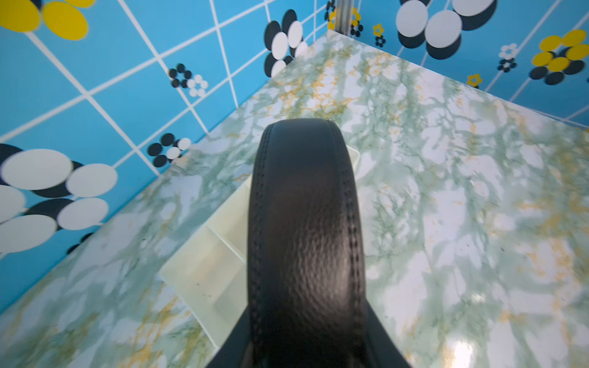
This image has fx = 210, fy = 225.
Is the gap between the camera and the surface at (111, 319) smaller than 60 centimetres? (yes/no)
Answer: Yes.
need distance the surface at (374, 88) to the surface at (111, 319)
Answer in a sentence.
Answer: The surface at (374, 88) and the surface at (111, 319) are 614 millimetres apart.
